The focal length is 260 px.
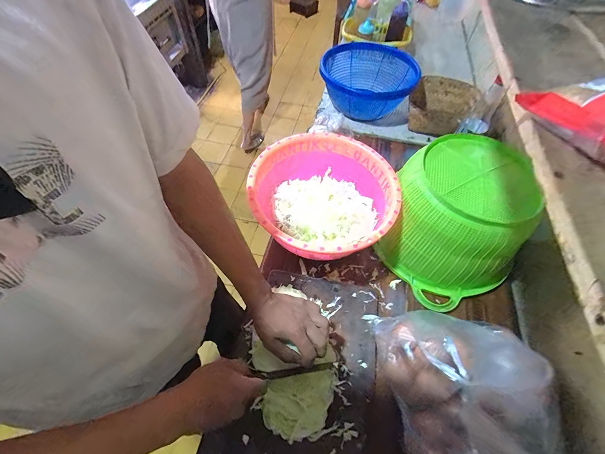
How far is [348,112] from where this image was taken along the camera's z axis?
2.810 ft

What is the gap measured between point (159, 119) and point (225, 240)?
0.615ft

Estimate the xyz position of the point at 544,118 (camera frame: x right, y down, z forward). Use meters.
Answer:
(0.193, -0.087, 0.211)

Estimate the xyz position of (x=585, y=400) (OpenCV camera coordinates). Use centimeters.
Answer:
(44.1, 26.9, 41.2)

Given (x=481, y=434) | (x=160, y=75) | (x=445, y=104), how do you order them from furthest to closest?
(x=445, y=104) > (x=481, y=434) > (x=160, y=75)

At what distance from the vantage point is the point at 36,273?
0.195 meters

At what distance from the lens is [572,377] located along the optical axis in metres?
0.435

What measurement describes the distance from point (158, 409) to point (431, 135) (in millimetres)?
925

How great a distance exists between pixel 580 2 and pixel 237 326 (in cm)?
100.3

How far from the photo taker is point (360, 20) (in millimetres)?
1061

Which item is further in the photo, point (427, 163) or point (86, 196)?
point (427, 163)

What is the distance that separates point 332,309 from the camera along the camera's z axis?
564 millimetres

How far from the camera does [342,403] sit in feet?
1.553

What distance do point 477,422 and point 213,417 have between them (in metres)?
0.368

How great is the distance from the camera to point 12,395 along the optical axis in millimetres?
266

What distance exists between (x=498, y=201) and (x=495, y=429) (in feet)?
1.192

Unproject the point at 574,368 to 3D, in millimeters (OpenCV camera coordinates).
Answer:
(448, 233, 436)

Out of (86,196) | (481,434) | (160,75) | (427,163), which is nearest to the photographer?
(86,196)

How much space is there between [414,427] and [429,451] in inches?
1.25

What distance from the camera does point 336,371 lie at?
1.638ft

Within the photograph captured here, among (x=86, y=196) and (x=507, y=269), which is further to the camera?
(x=507, y=269)

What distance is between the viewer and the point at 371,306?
0.572 metres
